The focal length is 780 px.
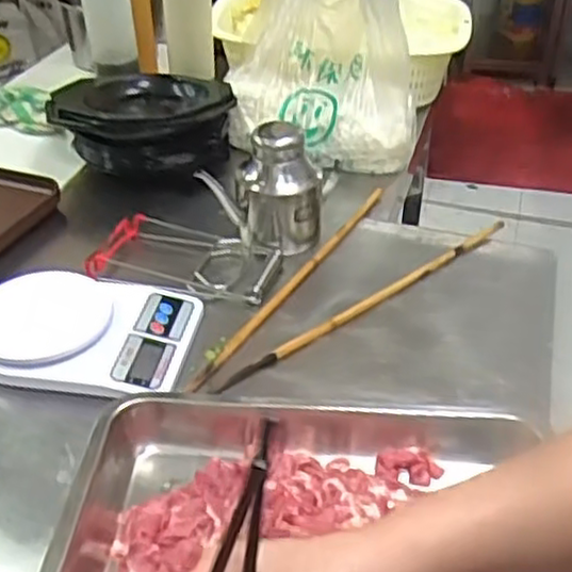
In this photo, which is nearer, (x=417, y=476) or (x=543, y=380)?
(x=417, y=476)

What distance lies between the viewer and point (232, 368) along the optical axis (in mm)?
704

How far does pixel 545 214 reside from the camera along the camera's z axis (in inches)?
94.78

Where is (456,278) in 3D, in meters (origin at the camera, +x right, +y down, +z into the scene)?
(0.181, -0.008, 0.812)

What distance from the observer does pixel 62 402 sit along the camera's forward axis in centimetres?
67.6

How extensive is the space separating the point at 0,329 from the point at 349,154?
483mm

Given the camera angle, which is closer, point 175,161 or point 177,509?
point 177,509

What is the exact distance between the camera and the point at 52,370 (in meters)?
0.673

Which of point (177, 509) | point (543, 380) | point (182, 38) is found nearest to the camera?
point (177, 509)

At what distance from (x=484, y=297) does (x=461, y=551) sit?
1.584 ft

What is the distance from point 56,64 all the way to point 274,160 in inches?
26.41

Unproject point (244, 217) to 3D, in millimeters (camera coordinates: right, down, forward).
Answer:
(-44, -73, 840)

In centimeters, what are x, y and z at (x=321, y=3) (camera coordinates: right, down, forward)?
(4.6, -36.3, 99.9)

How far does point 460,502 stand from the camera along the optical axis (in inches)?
14.02

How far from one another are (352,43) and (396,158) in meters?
0.169

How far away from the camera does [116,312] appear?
0.736 metres

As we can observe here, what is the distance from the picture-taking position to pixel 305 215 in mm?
830

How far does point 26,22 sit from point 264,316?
6.245 ft

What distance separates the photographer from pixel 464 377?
2.292ft

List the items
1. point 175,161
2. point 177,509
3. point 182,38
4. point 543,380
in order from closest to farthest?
point 177,509 → point 543,380 → point 175,161 → point 182,38

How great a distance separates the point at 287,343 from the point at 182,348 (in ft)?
0.314

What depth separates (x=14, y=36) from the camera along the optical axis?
7.455 ft

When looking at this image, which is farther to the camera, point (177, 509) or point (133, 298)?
point (133, 298)
